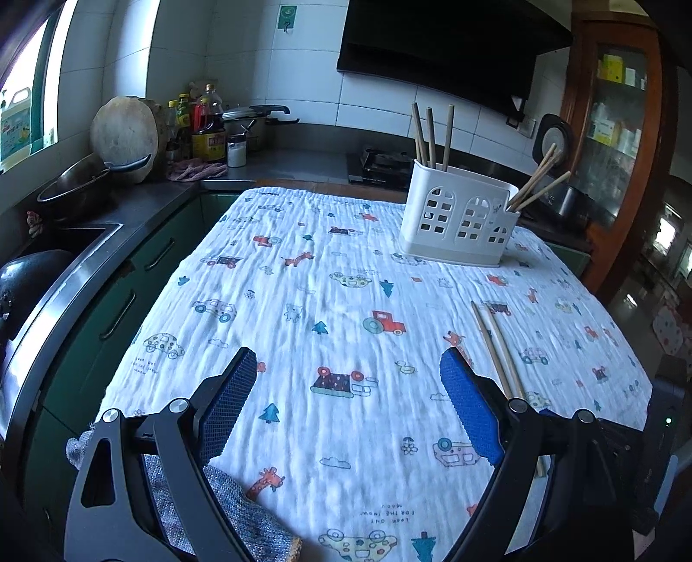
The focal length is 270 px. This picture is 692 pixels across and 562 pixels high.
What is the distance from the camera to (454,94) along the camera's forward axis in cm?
89.2

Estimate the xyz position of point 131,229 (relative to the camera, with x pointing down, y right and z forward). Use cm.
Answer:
(-10.3, -44.8, 40.6)

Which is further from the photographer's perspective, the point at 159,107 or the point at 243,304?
the point at 159,107

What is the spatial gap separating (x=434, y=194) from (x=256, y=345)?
0.990 feet

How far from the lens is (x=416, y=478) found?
154mm

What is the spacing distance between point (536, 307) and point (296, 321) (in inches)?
14.07

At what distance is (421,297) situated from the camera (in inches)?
12.91

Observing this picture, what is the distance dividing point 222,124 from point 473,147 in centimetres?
111.4

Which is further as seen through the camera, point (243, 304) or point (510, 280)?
point (510, 280)

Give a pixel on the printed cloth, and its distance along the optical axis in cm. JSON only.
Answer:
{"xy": [302, 276], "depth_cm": 33.1}

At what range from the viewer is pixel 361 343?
258 mm

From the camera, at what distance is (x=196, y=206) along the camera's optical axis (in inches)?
25.79

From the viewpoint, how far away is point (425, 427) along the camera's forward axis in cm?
19.1

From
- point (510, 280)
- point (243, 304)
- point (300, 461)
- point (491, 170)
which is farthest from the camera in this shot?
point (491, 170)

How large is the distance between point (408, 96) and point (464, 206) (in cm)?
93.0

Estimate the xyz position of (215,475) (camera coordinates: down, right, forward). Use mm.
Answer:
(134, -91, 128)

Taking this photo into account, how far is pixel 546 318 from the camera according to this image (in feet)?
1.067

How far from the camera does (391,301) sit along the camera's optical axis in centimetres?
31.5
